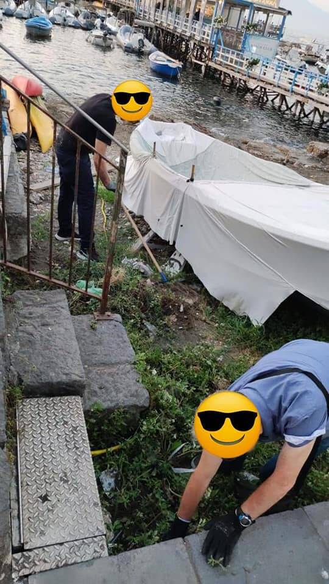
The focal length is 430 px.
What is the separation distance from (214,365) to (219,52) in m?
31.8

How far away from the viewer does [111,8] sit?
177ft

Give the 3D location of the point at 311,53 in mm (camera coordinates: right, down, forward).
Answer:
(19321, -31533, 56250)

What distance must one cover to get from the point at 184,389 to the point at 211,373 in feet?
1.69

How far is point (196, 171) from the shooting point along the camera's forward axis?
24.3 feet

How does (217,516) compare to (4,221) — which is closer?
(217,516)

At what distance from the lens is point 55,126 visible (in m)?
3.01

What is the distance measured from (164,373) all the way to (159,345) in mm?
557

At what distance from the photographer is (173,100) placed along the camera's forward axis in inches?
861

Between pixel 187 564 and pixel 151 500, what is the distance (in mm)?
637

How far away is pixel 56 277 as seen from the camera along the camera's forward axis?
4594 mm

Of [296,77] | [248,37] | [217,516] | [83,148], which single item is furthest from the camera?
[248,37]

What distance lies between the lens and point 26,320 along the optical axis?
3.09 meters

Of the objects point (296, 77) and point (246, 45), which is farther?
point (246, 45)

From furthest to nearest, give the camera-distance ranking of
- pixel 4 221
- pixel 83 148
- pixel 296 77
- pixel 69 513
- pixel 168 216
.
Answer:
1. pixel 296 77
2. pixel 168 216
3. pixel 83 148
4. pixel 4 221
5. pixel 69 513

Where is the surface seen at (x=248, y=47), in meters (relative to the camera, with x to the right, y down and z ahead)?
(5.82, -16.91, 29.42)

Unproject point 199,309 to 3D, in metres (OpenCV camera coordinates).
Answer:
(0.43, 0.22, 5.25)

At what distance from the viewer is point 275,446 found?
11.0 feet

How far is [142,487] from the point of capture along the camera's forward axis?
9.20ft

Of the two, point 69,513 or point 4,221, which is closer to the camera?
point 69,513

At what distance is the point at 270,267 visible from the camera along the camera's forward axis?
4898 mm

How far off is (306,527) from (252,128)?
1966cm

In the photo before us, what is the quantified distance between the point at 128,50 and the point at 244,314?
35.1m
